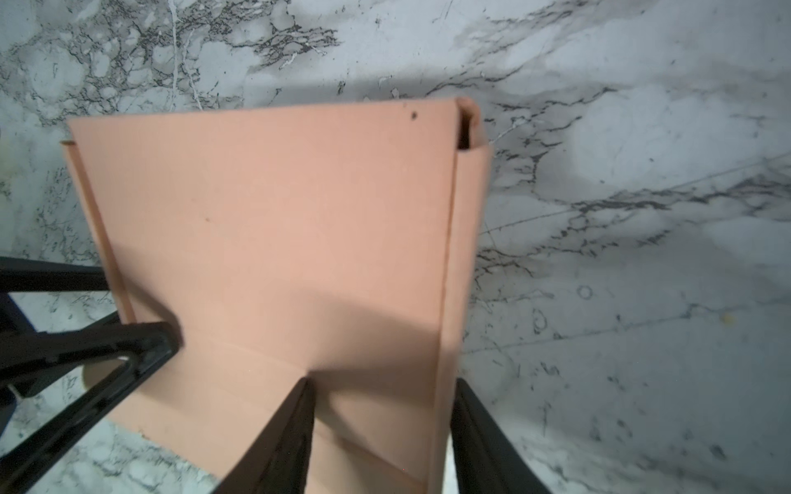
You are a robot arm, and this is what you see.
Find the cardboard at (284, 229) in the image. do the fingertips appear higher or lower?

Lower.

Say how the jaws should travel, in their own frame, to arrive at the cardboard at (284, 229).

Left by 1.2 inches, then up by 2.1 inches, then forward by 0.4 inches.

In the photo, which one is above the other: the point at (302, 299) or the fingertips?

The point at (302, 299).

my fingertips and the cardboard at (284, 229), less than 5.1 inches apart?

Yep.

